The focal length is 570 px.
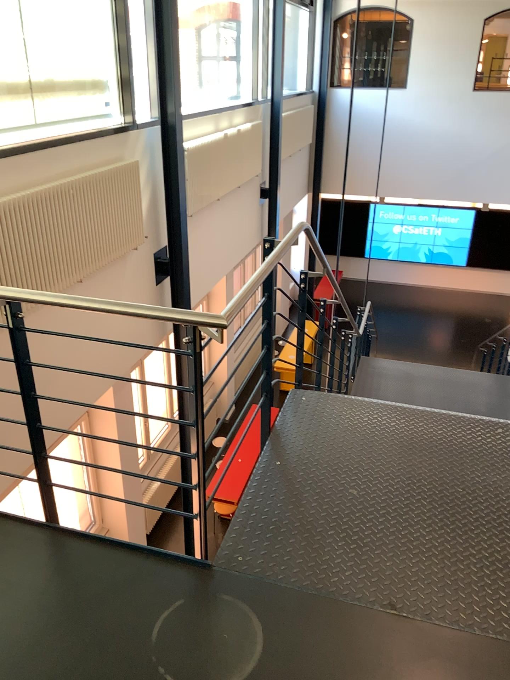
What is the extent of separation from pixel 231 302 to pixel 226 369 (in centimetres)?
37

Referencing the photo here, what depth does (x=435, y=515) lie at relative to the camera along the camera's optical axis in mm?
2262

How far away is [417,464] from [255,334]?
94 cm

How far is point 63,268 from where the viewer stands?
4.02 metres

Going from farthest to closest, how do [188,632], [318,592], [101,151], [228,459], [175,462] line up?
1. [101,151]
2. [228,459]
3. [175,462]
4. [318,592]
5. [188,632]

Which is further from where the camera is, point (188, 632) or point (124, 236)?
point (124, 236)

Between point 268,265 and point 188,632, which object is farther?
point 268,265

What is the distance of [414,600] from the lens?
1901 mm

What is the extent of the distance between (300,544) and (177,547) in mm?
454

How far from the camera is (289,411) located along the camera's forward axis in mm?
2936

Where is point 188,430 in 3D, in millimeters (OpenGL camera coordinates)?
(-224, -335, -1936)

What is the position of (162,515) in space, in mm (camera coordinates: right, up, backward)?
(-342, -681, -2104)

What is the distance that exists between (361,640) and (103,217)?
3.64 metres

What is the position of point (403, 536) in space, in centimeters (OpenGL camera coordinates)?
(57, -78, -216)

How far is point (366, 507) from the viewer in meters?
2.30

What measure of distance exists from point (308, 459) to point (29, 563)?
1219mm

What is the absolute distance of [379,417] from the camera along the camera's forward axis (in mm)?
2932

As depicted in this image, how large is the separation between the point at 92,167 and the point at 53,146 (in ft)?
1.37

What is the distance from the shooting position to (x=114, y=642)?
1.74 metres

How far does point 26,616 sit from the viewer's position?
1.84 meters

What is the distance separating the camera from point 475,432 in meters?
2.79

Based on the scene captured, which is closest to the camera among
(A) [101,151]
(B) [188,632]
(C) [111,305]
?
(C) [111,305]

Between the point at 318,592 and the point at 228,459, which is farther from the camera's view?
the point at 228,459
